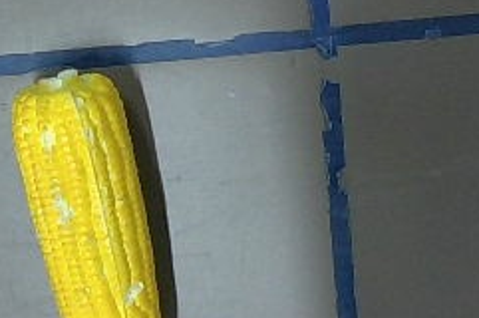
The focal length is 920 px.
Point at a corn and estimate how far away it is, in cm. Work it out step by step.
Pixel: (74, 150)
Opposite edges: (48, 270), (149, 247)
Size in pixels = sqrt((149 - 48)^2 + (270 - 247)^2) = 104 px
Physical size ≈ 4.7 cm
Depth = focal length * physical size / size in pixels = 920 * 4.7 / 104 = 41.6 cm
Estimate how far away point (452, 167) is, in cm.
45.9
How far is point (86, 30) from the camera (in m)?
0.449
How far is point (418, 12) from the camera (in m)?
0.447
